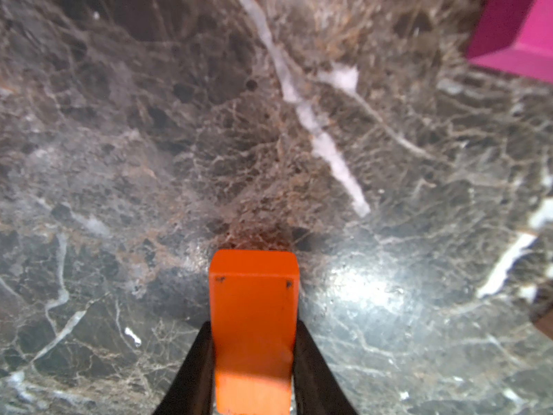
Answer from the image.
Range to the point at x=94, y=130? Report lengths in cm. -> 7.2 centimeters
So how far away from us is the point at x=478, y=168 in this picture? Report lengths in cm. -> 8.1 centimeters
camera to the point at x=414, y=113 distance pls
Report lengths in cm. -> 7.5 centimeters
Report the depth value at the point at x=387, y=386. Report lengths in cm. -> 11.0 centimeters
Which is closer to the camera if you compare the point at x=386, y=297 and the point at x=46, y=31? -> The point at x=46, y=31
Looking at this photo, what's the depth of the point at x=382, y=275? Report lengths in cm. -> 9.2 centimeters
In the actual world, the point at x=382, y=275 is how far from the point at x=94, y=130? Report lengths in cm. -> 11.4 centimeters
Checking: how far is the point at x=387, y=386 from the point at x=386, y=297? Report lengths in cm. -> 4.4 centimeters
